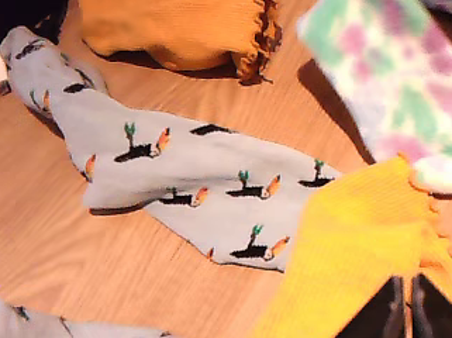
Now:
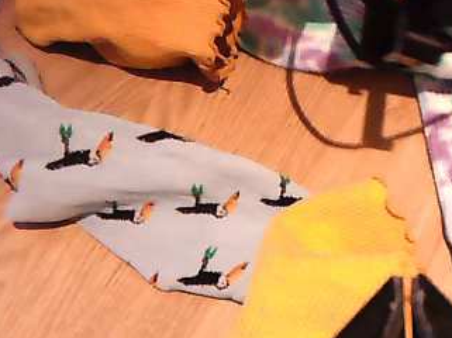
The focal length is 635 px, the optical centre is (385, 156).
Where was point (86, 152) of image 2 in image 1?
[148, 146]
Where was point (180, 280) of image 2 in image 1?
[233, 254]
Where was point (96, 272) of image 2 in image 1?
[161, 249]
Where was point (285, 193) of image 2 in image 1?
[319, 175]
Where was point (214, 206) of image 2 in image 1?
[259, 189]
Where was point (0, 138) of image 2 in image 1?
[75, 137]
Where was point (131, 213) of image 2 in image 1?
[189, 198]
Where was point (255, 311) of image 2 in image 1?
[295, 278]
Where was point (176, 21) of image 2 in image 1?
[220, 27]
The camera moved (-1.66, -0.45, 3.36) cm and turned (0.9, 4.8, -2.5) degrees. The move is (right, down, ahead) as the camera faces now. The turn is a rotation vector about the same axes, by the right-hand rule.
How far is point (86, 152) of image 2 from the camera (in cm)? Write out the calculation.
Same point in image 1: (148, 146)
Lens distortion: small
Without the rotation = (148, 146) rotated by (-0.9, -4.8, 2.5) degrees = (86, 144)
Parallax in y = 144 − 152 = -8 px, too small to triangulate
Depth ≈ 29.7 cm
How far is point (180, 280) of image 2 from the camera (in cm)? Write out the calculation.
Same point in image 1: (233, 254)
Lens distortion: small
Without the rotation = (233, 254) rotated by (-0.9, -4.8, 2.5) degrees = (171, 259)
Parallax in y = 259 − 280 = -21 px
Pixels from centre = 259 − 156 = 103 px
Depth = (focal length × move down − pixels from centre × move ahead) ÷ parallax = (635 × (-0.45) − 103 × 3.36) ÷ (-21) = (-285.75 − 346.08) ÷ (-21) = -631.83 ÷ (-21) = 30.1 cm
